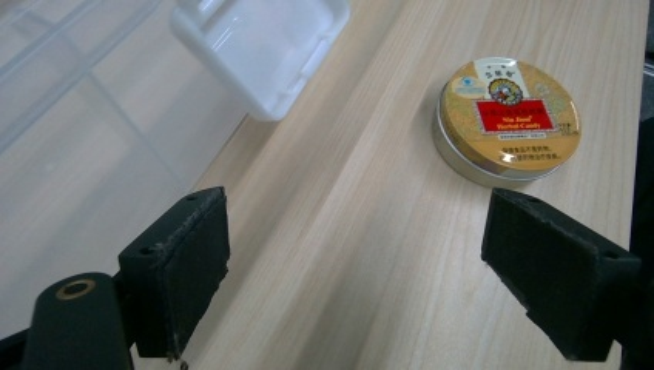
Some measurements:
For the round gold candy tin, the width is seven centimetres.
